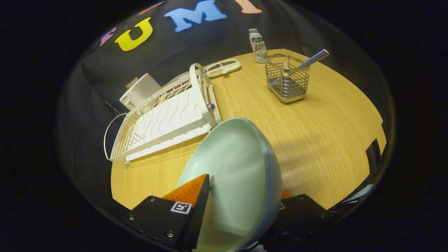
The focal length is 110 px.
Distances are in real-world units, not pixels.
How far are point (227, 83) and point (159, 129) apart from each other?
284 millimetres

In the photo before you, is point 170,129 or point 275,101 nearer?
point 275,101

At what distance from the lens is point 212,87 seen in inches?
14.26

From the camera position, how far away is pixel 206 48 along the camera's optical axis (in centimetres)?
53.5

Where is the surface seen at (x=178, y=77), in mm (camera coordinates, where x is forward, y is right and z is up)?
(530, -262, 338)

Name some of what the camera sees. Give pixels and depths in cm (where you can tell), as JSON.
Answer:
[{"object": "white dish rack", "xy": [164, 122], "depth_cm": 33.1}, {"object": "wire basket", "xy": [287, 82]}, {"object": "pale green plate", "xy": [234, 164]}]

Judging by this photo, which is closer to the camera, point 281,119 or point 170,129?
point 281,119

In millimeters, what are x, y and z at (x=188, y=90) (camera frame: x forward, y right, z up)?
(399, -148, 177)

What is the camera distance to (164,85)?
61.8cm

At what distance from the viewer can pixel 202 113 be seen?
0.151 m

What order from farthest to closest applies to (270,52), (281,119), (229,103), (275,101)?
(270,52)
(229,103)
(275,101)
(281,119)

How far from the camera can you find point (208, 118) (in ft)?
0.527

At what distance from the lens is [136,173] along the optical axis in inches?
9.66

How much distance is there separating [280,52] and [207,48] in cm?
44.7

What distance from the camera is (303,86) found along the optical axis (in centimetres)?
18.9

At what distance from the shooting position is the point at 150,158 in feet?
0.849

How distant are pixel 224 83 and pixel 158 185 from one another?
0.394 metres

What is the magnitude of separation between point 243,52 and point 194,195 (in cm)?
86.2
